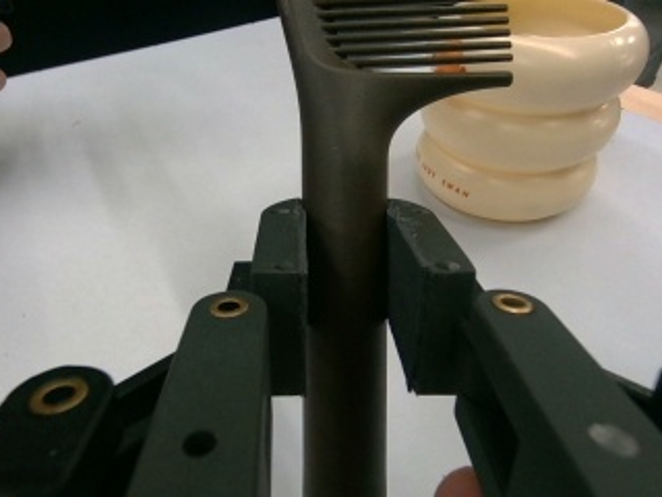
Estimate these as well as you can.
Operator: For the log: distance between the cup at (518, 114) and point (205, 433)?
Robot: Approx. 21.6 centimetres
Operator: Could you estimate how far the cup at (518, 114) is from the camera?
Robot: Approx. 21.9 centimetres
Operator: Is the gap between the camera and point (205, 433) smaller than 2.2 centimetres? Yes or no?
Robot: No
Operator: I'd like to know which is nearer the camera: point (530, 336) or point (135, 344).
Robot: Point (530, 336)
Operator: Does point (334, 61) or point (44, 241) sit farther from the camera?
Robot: Point (44, 241)
